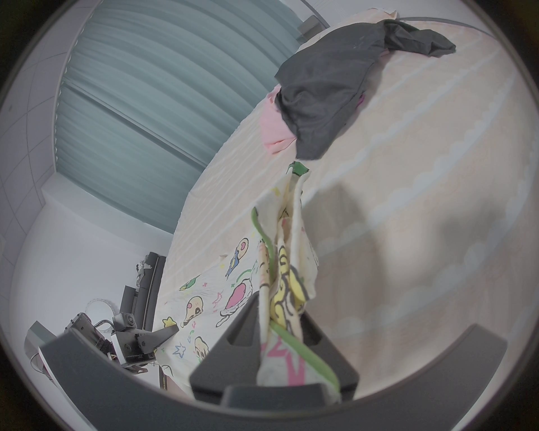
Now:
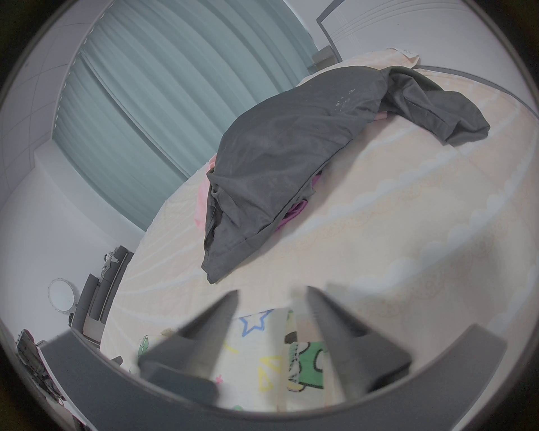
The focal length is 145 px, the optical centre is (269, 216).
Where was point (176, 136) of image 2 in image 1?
[185, 129]
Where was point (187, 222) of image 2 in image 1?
[239, 172]
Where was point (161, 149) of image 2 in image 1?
[173, 146]
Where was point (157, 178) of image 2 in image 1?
[174, 175]
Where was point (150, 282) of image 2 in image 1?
[214, 234]
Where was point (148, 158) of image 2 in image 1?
[161, 158]
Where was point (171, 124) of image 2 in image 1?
[177, 118]
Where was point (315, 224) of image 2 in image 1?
[378, 100]
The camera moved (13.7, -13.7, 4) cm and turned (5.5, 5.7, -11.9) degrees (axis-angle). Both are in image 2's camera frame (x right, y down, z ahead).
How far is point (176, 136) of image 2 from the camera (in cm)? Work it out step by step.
Same point in image 1: (185, 129)
Lens distortion: too large to triangulate
Depth ≈ 116.0 cm
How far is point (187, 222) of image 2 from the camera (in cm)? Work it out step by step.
Same point in image 1: (239, 172)
Lens distortion: too large to triangulate
Depth ≈ 40.9 cm
